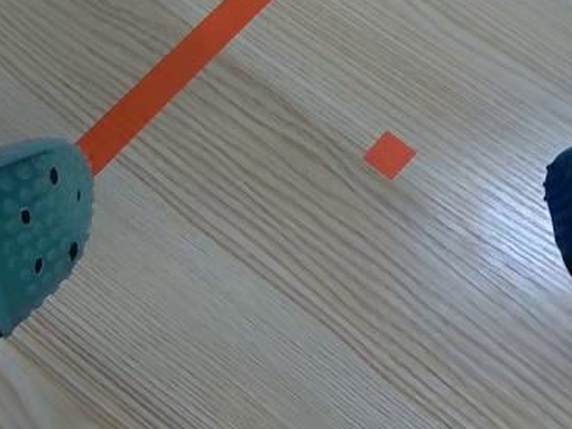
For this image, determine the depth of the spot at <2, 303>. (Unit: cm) 10.1 cm
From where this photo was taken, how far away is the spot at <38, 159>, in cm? 10.4 cm
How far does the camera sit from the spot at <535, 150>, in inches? 12.2 in
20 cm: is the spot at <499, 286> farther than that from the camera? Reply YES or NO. YES
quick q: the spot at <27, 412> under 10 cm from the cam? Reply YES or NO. NO
